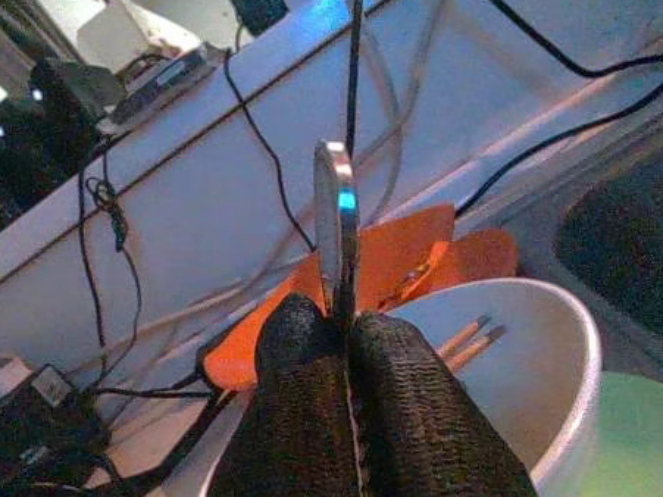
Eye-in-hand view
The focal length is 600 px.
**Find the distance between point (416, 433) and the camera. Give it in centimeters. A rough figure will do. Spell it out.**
six centimetres

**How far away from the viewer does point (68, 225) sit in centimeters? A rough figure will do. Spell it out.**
fifty-eight centimetres

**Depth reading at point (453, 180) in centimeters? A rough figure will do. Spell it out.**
fifty-nine centimetres

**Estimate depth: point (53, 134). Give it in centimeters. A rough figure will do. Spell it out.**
sixty-three centimetres

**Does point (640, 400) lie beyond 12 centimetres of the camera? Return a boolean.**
true

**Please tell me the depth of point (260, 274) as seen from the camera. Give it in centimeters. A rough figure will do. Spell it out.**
sixty centimetres

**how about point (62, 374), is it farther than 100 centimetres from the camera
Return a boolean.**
false

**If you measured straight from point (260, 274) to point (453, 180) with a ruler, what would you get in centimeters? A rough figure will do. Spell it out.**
twenty-one centimetres

